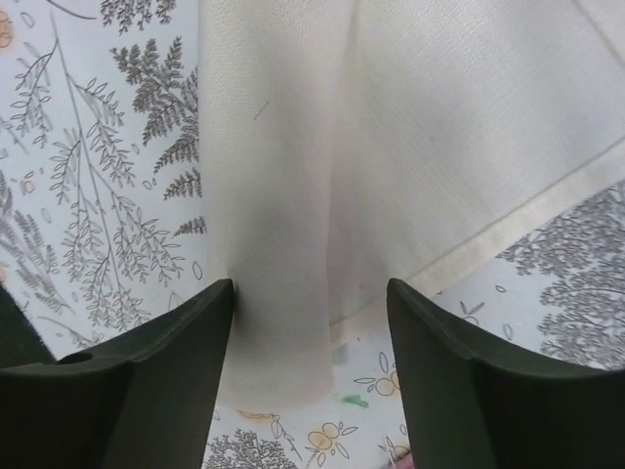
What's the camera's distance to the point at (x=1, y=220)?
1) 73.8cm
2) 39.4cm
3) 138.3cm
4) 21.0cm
4
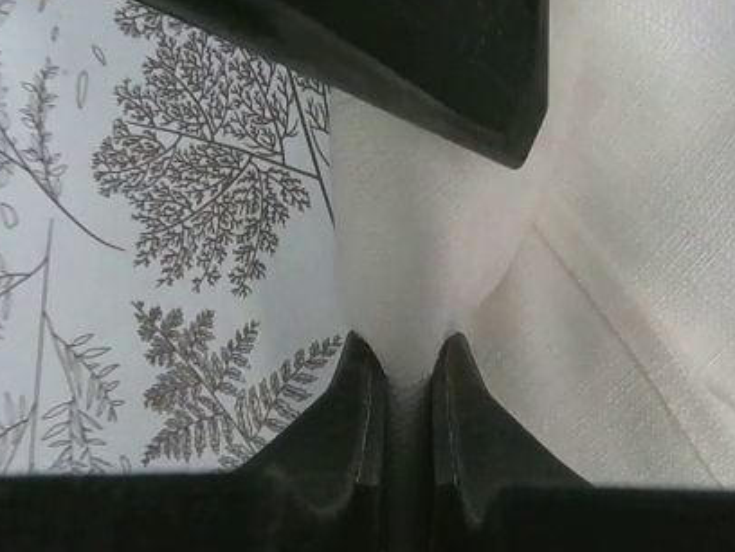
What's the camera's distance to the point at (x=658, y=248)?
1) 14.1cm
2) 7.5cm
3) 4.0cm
1
